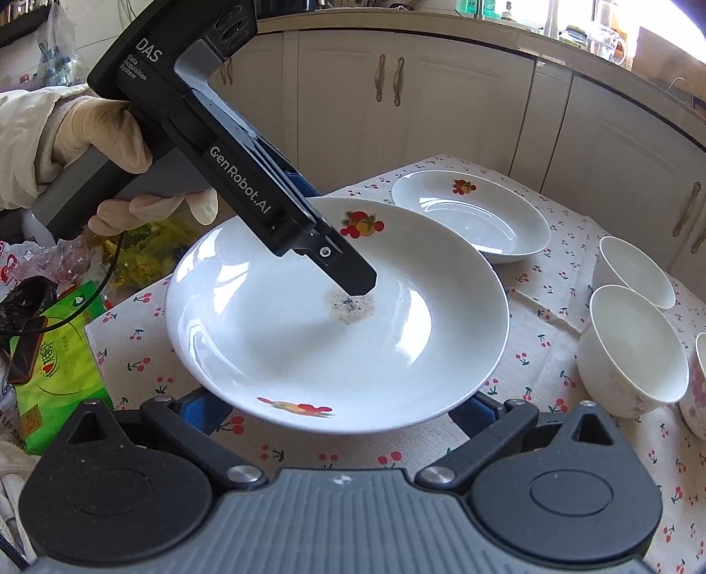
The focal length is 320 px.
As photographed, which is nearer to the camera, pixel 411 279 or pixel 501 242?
pixel 411 279

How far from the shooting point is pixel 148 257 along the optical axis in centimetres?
97.1

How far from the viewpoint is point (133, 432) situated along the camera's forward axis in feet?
0.247

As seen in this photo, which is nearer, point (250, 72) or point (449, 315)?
point (449, 315)

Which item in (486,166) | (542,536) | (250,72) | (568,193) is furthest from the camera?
(250,72)

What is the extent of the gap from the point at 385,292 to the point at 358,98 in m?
0.857

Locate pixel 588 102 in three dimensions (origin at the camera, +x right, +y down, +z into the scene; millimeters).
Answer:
(499, -405, 426)

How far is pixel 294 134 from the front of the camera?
1065 millimetres

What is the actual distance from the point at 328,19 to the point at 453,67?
1.295 feet

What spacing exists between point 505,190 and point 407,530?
40.7cm

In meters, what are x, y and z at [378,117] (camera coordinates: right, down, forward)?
(0.102, -0.517, 0.813)

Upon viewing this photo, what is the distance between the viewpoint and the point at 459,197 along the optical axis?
376mm

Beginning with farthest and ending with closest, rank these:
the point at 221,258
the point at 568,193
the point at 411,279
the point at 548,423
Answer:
the point at 568,193 > the point at 411,279 > the point at 221,258 > the point at 548,423

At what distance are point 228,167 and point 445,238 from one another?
13.2cm

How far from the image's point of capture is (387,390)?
134mm

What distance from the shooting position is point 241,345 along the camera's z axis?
5.62 inches

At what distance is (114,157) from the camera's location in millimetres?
124

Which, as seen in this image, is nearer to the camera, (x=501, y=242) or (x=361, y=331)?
(x=361, y=331)

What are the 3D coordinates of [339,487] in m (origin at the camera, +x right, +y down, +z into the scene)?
(0.000, 0.034, 0.053)

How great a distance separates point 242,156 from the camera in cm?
10.8

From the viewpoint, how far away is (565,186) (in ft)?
1.874

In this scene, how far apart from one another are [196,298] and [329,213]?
112 millimetres

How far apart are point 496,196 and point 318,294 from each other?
302 mm
